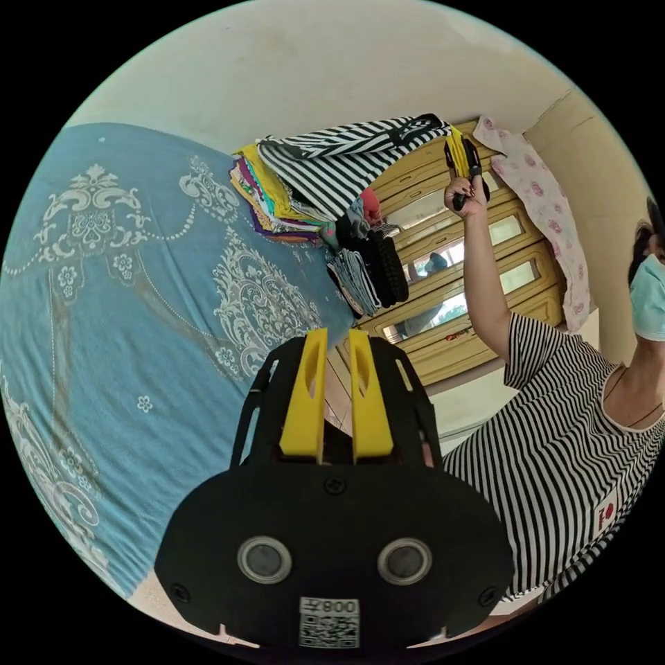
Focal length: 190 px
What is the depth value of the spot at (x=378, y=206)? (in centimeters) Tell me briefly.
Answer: From the viewpoint of this photo, the spot at (x=378, y=206) is 100.7 centimeters away.
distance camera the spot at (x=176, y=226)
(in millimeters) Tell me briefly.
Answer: From the viewpoint of this photo, the spot at (x=176, y=226) is 336 millimeters away.
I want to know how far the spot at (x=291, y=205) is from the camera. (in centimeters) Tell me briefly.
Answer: The range from the camera to the spot at (x=291, y=205) is 55.5 centimeters.
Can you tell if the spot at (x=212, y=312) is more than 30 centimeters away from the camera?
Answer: yes
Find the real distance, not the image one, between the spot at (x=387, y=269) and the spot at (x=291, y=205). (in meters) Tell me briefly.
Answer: The spot at (x=387, y=269) and the spot at (x=291, y=205) sit about 0.642 meters from each other.
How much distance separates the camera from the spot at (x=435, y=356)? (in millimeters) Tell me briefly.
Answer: Seen from the camera, the spot at (x=435, y=356) lies at a depth of 1613 millimeters.
